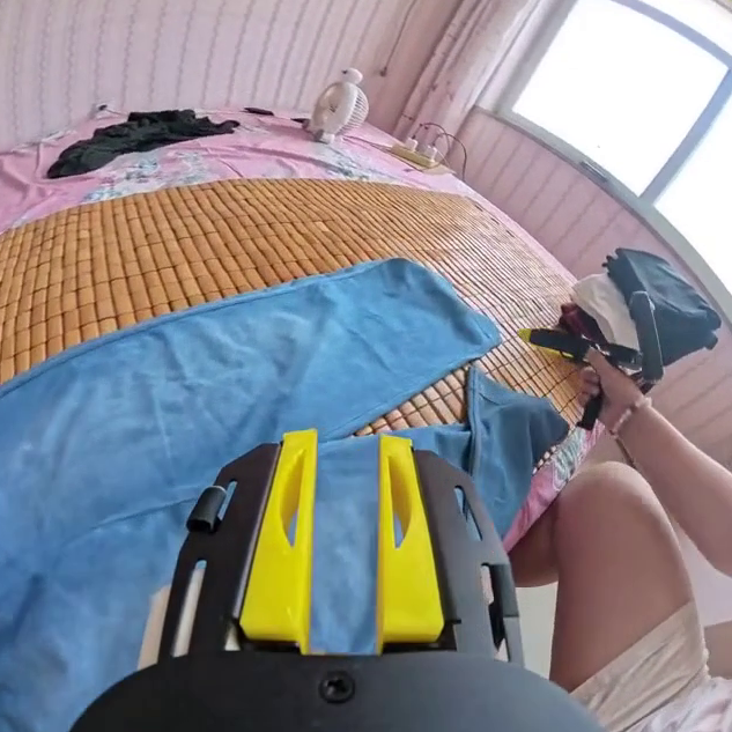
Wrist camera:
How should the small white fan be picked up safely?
Hold it by its base or body and keep clear of the blade guard.
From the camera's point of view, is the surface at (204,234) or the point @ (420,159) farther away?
point @ (420,159)
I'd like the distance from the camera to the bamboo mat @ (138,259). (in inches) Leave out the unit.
21.8
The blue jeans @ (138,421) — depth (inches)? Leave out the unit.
14.0
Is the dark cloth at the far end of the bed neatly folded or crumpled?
It is crumpled in a loose heap.
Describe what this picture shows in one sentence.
A gripper with yellow and black jaws is over a blue garment spread on a bed with a brown woven mat, while a person at the right holds a similar tool near a pile of clothes.
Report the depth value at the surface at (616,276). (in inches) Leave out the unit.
31.2
